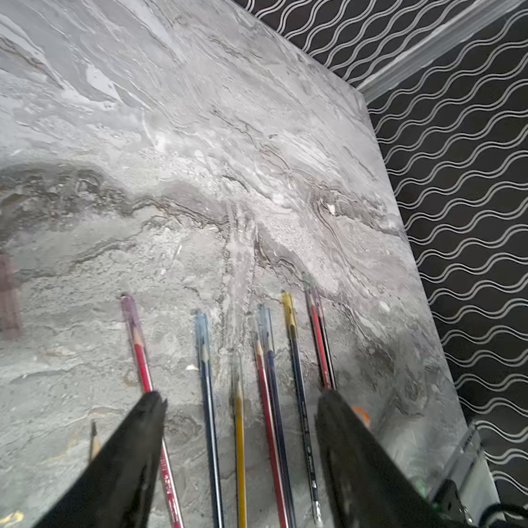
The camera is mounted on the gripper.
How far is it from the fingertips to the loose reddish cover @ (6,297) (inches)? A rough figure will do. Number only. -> 7
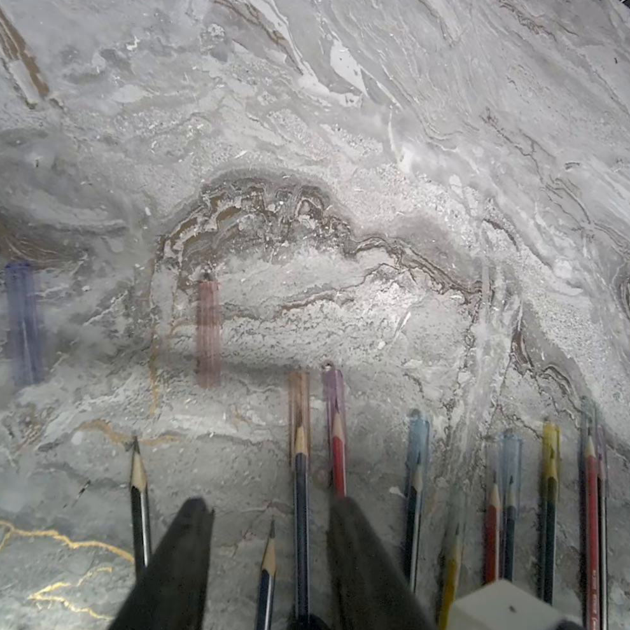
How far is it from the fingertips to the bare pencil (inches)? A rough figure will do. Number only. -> 5
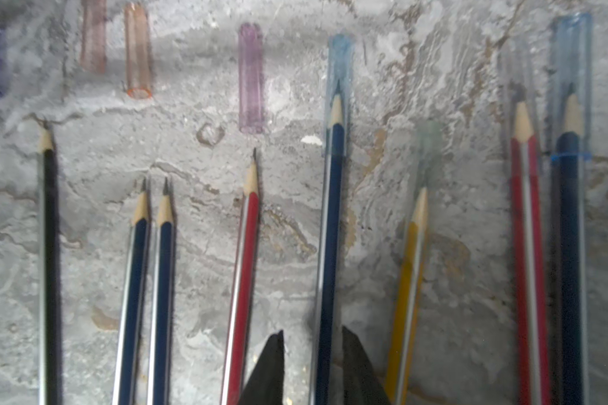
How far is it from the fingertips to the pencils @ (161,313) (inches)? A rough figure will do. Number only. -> 3
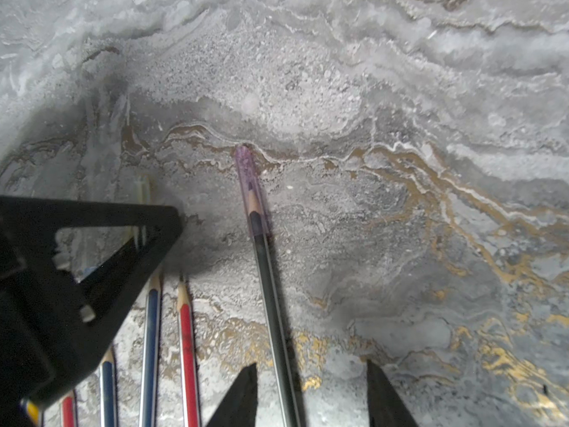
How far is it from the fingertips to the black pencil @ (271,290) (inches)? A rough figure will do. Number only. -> 2
